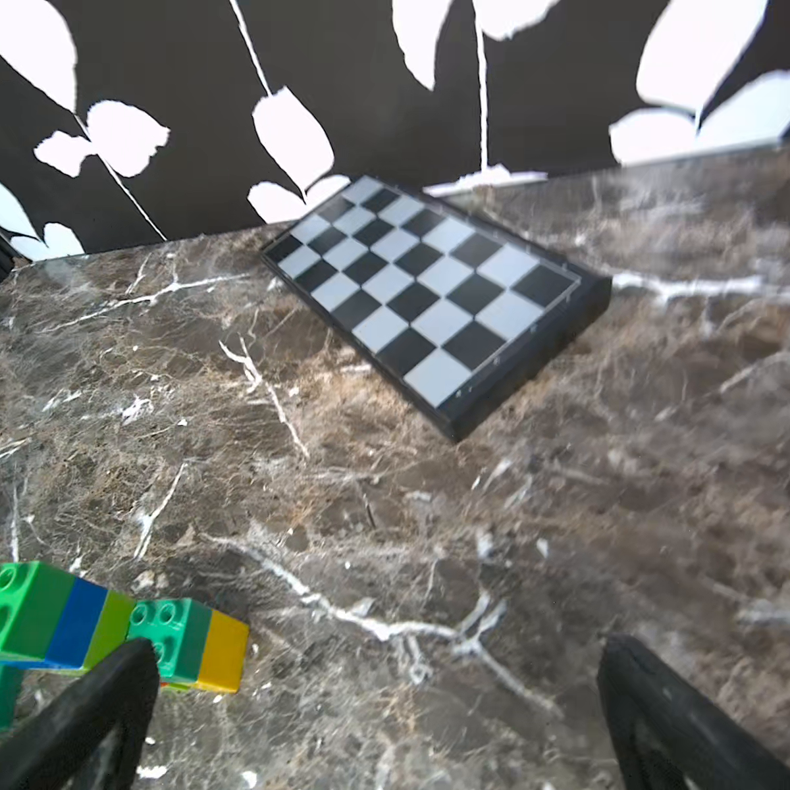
If the robot grabbed at the view's centre and missed the yellow brick near (229,632), on which side of the yellow brick near (229,632) did that attempt land, right or left? Answer in JSON.
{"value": "right"}
If arms enter from the left and right edges of the photo and the nearer arm always does the grasp, should the left arm take the yellow brick near (229,632)? Answer in JSON.
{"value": "yes"}
